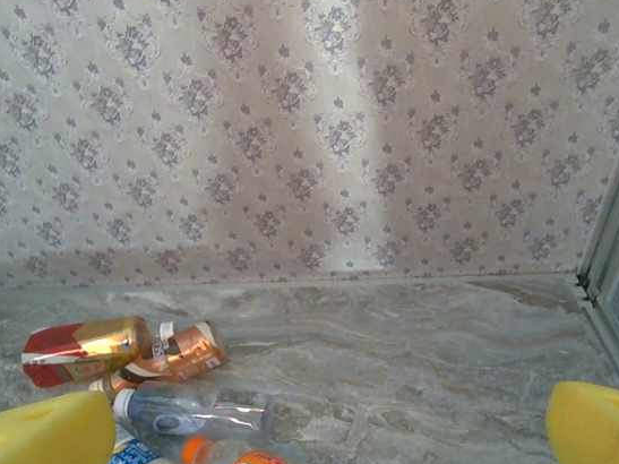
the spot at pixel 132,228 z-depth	68.1 centimetres.
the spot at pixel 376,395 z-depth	52.1 centimetres.
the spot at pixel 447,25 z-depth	47.7 centimetres.
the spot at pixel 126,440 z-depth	45.2 centimetres.
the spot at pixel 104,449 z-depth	9.2 centimetres.
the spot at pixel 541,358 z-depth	53.3 centimetres.
